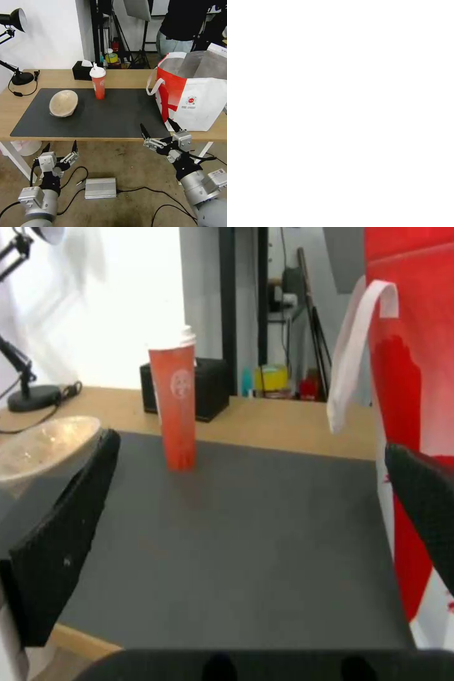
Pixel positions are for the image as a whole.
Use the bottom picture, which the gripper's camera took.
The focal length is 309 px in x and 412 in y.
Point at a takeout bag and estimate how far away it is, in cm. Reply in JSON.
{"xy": [449, 359], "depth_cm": 21.7}
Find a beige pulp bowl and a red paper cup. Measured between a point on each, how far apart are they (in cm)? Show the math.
Beige pulp bowl: at (36, 448), depth ≈ 56.2 cm
Red paper cup: at (173, 407), depth ≈ 52.5 cm
Gap in the image plane ≈ 26.4 cm
Depth gap = 56.2 - 52.5 = 3.7 cm
Straight-line distance = sqrt(gap in the image plane^2 + depth gap^2) = sqrt(26.4^2 + 3.7^2) = 26.7 cm
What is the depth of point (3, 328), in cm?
108.9
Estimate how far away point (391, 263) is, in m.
0.26
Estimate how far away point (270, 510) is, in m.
0.46
